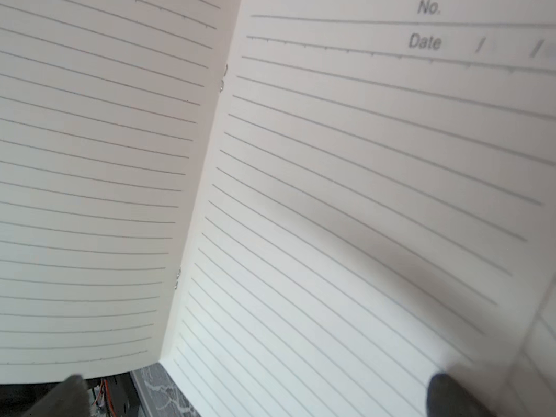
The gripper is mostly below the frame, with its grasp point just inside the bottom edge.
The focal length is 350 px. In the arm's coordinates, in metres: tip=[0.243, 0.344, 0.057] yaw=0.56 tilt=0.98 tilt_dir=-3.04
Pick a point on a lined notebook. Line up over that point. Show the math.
Lined notebook: at (321, 177)
Going straight down, the gripper lands at: (358, 349)
Error right in the picture ≈ -0.020 m
Error up in the picture ≈ 0.054 m
Picture right, in the arm's axes = (cos(yaw), sin(yaw)) = (cos(0.56), sin(0.56)) = (0.847, 0.531)
Picture up, in the arm's axes = (-sin(yaw), cos(yaw)) = (-0.531, 0.847)
Move = error right × picture right + error up × picture up = -0.020 × (0.847, 0.531) + 0.054 × (-0.531, 0.847) = (-0.046, 0.035) m
Goal = tip + move = (0.243, 0.344) + (-0.046, 0.035) = (0.197, 0.379) m
Distance to move = √((-0.046)² + 0.035²) = 0.058 m
Lined up already (within 0.02 m)? 0.058 ≥ 0.02, so no
